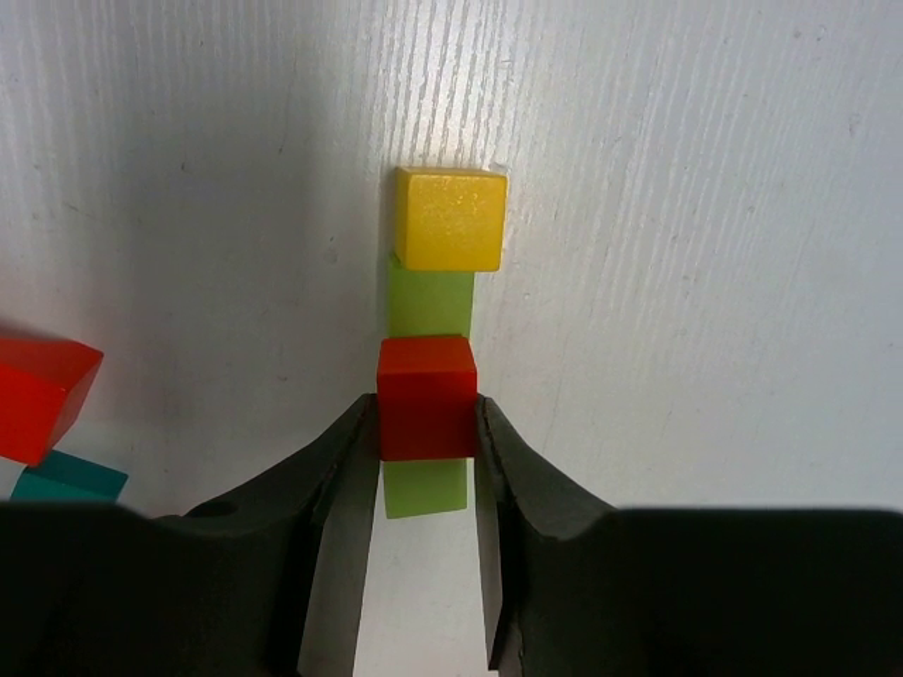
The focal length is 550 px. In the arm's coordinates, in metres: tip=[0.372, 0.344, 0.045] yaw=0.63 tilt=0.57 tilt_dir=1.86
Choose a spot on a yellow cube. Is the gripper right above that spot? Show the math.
Yellow cube: pixel (449, 226)
Spot straight below the gripper: (428, 408)
Offset right in the image ≈ 0.008 m
Offset up in the image ≈ 0.048 m
Image right, in the arm's axes = (cos(yaw), sin(yaw)) = (cos(0.63), sin(0.63)) = (0.808, 0.589)
Image up, in the arm's axes = (-sin(yaw), cos(yaw)) = (-0.589, 0.808)
Move = offset right × image right + offset up × image up = 0.008 × (0.808, 0.589) + 0.048 × (-0.589, 0.808) = (-0.022, 0.043) m
Target = tip + move = (0.372, 0.344) + (-0.022, 0.043) = (0.350, 0.387) m
Length of the move = √((-0.022)² + 0.043²) = 0.048 m
Lined up (within 0.02 m)? 0.048 ≥ 0.02, so no
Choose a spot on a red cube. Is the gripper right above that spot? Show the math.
Red cube: pixel (428, 373)
Spot straight below the gripper: (428, 408)
Offset right in the image ≈ -0.001 m
Offset up in the image ≈ 0.014 m
Image right, in the arm's axes = (cos(yaw), sin(yaw)) = (cos(0.63), sin(0.63)) = (0.808, 0.589)
Image up, in the arm's axes = (-sin(yaw), cos(yaw)) = (-0.589, 0.808)
Move = offset right × image right + offset up × image up = -0.001 × (0.808, 0.589) + 0.014 × (-0.589, 0.808) = (-0.009, 0.011) m
Target = tip + move = (0.372, 0.344) + (-0.009, 0.011) = (0.363, 0.355) m
Length of the move = √((-0.009)² + 0.011²) = 0.014 m
Lined up (within 0.02 m)? 0.014 < 0.02, so yes
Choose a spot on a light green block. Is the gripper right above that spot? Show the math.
Light green block: pixel (431, 303)
Spot straight below the gripper: (428, 408)
Offset right in the image ≈ 0.004 m
Offset up in the image ≈ 0.024 m
Image right, in the arm's axes = (cos(yaw), sin(yaw)) = (cos(0.63), sin(0.63)) = (0.808, 0.589)
Image up, in the arm's axes = (-sin(yaw), cos(yaw)) = (-0.589, 0.808)
Move = offset right × image right + offset up × image up = 0.004 × (0.808, 0.589) + 0.024 × (-0.589, 0.808) = (-0.011, 0.022) m
Target = tip + move = (0.372, 0.344) + (-0.011, 0.022) = (0.361, 0.366) m
Length of the move = √((-0.011)² + 0.022²) = 0.025 m
Lined up (within 0.02 m)? 0.025 ≥ 0.02, so no
